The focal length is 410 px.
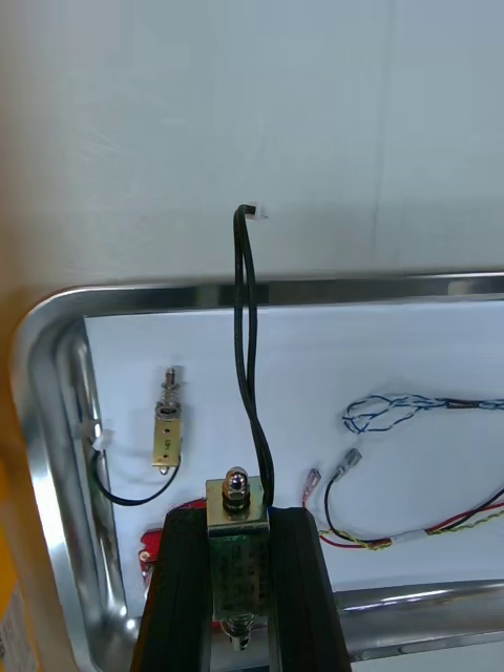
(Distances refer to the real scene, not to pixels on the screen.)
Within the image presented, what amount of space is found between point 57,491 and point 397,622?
9.55 inches

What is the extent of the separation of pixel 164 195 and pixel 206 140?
30mm

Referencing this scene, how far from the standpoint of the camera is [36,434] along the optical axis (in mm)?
189

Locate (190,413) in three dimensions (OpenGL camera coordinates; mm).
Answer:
(-28, -47, -222)

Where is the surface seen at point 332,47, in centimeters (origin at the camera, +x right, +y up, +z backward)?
(3.9, 11.9, -17.4)

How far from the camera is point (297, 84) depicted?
0.581ft

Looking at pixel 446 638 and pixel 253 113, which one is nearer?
pixel 253 113

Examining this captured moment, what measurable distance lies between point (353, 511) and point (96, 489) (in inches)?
6.21

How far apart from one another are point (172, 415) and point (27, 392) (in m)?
0.067

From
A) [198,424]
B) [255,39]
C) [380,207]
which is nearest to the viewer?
[255,39]

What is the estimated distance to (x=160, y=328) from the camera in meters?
0.204

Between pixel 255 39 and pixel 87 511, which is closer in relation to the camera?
pixel 255 39

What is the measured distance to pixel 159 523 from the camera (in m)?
0.244

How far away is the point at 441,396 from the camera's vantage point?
240mm

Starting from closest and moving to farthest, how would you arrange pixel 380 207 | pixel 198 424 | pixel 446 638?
pixel 380 207
pixel 198 424
pixel 446 638

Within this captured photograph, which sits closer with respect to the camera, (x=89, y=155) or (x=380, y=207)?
(x=89, y=155)

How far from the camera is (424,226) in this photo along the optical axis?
205 millimetres

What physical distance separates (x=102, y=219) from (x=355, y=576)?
28.1 cm

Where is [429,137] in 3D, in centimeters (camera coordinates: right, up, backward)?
(8.8, 8.8, -19.1)

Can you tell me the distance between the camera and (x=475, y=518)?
27.6 centimetres

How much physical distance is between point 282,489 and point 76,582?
0.408 feet

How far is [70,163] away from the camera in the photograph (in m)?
0.176

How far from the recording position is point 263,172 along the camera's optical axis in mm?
187
